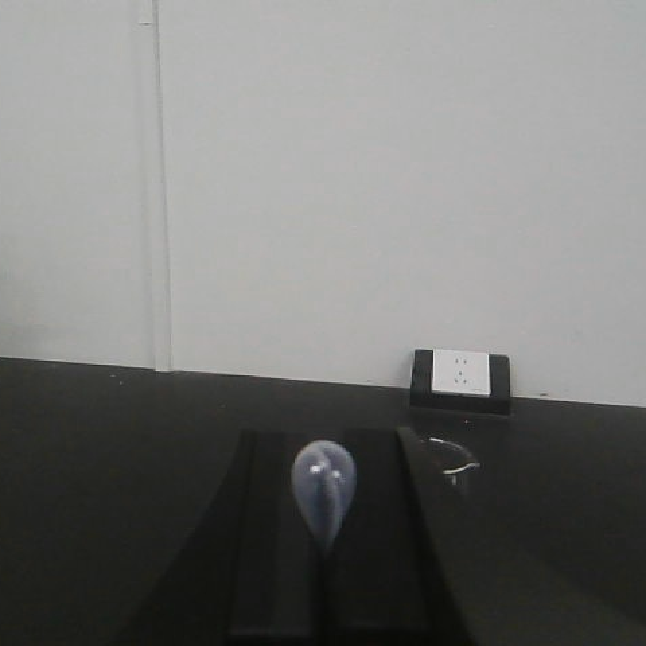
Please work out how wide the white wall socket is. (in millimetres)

About 85 millimetres

